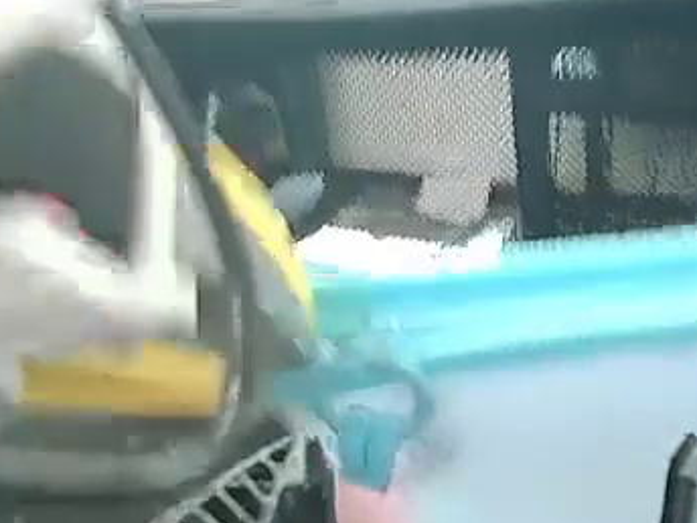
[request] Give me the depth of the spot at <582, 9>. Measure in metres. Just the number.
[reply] 0.428
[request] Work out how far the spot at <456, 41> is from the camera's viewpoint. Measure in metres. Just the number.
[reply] 0.464
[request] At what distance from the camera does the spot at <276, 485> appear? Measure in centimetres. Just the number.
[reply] 11.7
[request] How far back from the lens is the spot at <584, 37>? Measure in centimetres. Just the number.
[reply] 44.1
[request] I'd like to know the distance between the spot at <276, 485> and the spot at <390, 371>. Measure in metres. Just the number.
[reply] 0.081
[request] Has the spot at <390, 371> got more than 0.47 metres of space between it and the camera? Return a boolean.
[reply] false
